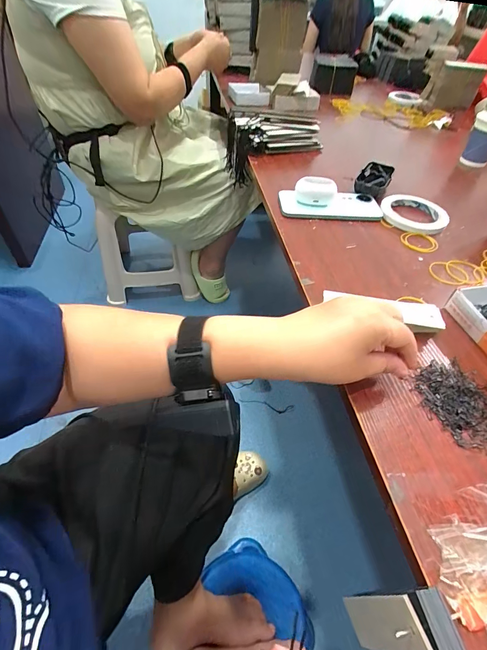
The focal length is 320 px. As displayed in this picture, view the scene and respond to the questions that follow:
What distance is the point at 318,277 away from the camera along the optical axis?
16.34 inches

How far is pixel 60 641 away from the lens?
233 mm

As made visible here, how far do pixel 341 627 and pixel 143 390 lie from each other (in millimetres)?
835

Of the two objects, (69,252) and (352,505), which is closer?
(352,505)

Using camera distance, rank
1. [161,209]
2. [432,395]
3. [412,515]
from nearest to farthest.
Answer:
[412,515] → [432,395] → [161,209]

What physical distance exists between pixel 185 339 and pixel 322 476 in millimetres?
780

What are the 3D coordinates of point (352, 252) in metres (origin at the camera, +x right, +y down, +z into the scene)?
(0.154, -0.102, 0.456)

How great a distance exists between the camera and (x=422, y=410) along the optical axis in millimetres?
289

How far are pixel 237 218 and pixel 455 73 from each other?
789 millimetres

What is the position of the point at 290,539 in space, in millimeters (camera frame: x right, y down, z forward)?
(121, 548, 826)

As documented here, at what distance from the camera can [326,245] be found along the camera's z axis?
46.2 centimetres

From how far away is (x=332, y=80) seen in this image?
3.367 feet

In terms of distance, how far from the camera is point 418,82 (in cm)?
121.7

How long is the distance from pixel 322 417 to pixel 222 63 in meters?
1.069

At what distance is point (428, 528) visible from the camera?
225 millimetres

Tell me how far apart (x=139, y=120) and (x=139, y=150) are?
0.252 ft

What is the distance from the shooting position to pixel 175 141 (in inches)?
37.23

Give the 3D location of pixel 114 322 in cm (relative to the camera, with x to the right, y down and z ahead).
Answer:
(-11.0, -0.2, 27.7)

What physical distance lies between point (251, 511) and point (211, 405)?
73.9 cm

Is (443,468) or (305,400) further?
(305,400)

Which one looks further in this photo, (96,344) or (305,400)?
(305,400)

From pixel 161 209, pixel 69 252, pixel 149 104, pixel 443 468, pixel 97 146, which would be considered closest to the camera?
pixel 443 468

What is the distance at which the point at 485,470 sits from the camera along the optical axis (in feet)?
0.844
